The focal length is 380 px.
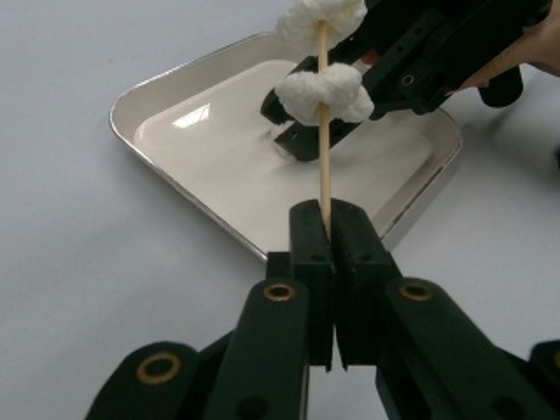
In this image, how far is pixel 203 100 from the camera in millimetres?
231

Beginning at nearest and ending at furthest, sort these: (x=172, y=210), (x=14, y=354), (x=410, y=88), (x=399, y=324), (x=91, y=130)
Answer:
(x=399, y=324), (x=14, y=354), (x=410, y=88), (x=172, y=210), (x=91, y=130)

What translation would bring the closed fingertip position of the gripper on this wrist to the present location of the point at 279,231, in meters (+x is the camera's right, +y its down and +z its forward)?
(-0.011, 0.003, 0.063)

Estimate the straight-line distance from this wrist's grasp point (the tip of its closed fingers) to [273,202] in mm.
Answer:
76

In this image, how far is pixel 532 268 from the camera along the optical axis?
0.181 meters

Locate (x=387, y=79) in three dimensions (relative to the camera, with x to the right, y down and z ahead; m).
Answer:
(0.047, -0.057, 0.166)

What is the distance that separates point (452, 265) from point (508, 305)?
28 mm

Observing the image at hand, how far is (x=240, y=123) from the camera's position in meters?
0.221

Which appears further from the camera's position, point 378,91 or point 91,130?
point 91,130

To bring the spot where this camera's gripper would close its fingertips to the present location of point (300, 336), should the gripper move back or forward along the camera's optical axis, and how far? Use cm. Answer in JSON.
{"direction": "back", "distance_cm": 5.6}

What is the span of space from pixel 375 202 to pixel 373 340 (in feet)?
0.421

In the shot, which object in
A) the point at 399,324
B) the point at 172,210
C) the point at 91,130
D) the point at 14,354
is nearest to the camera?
the point at 399,324

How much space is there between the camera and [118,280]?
15.5 centimetres

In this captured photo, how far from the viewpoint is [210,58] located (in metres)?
0.233

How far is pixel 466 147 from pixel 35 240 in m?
0.238

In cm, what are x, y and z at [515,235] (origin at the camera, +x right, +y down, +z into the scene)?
(12.2, 1.3, 19.4)

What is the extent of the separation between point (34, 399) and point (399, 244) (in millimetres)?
157

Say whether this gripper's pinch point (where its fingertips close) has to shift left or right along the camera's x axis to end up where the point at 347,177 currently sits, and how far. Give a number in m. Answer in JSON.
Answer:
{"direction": "right", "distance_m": 0.025}

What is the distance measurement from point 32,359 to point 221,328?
6.6cm

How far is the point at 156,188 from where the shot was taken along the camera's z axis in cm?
18.7

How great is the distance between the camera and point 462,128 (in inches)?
9.71

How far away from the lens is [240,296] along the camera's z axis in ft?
0.513

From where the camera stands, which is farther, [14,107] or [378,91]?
[14,107]

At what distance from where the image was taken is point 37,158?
19.1 centimetres

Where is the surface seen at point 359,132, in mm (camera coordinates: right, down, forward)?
(48, -47, 228)

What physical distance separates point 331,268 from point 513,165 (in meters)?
0.205
